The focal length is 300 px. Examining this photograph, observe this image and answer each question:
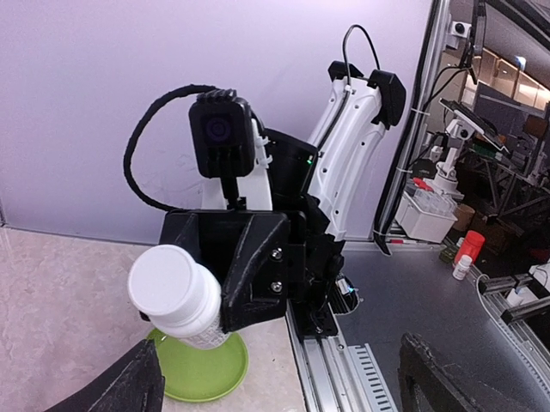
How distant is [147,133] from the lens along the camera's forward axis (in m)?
0.576

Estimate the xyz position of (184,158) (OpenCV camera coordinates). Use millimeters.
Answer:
(-192, -101, 614)

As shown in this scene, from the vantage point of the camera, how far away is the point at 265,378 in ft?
1.243

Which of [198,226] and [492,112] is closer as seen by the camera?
[198,226]

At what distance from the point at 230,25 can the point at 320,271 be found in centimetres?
47.3

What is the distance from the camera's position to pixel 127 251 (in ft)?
1.863

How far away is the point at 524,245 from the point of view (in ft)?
6.953

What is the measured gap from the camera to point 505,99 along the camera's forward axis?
10.251ft

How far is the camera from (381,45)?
555 mm

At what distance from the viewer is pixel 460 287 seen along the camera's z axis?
63.0 centimetres

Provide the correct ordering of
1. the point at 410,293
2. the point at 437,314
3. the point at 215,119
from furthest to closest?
the point at 410,293, the point at 437,314, the point at 215,119

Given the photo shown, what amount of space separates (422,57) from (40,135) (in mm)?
874

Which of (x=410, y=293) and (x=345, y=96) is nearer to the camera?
(x=345, y=96)

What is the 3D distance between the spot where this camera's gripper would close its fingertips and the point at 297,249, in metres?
0.103

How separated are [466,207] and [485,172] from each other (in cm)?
77.6

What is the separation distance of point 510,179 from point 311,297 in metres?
3.512

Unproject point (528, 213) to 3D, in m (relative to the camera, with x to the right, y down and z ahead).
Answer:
(2.752, 0.075, 2.516)

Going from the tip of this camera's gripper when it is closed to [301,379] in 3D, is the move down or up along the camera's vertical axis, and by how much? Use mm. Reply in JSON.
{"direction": "down", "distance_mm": 197}

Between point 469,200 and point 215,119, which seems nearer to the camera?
point 215,119

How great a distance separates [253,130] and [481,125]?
1.892 feet

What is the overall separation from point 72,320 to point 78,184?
13.45 inches

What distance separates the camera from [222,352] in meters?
0.400

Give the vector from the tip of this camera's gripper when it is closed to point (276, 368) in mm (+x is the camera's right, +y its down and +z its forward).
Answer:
(-1, 184, 303)

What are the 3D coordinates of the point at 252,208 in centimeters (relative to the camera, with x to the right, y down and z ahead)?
(-1.7, 0.1, 21.4)

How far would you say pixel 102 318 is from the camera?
406 mm

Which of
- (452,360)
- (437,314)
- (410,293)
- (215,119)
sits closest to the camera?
(215,119)

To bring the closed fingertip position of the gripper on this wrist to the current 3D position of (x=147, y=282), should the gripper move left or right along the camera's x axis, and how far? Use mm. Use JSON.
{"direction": "left", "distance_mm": 49}
